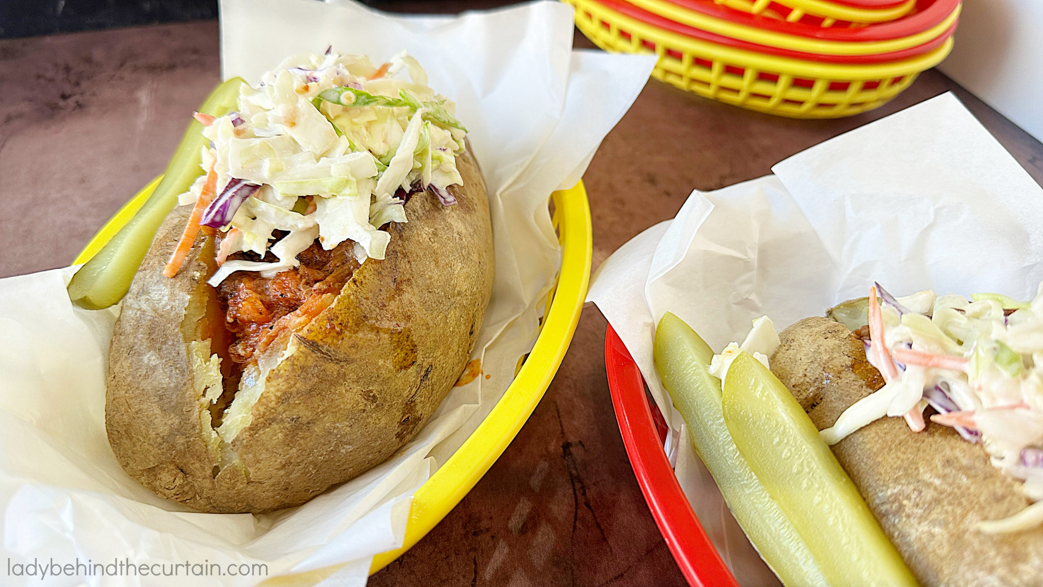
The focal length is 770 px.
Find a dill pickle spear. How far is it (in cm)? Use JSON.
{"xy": [149, 217], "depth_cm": 21.1}
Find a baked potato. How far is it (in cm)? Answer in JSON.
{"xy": [302, 290], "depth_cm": 19.1}
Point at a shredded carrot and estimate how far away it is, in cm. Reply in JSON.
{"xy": [885, 356], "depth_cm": 18.0}
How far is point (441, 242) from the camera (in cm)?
20.8
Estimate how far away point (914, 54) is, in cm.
28.0
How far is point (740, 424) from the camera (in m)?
0.183
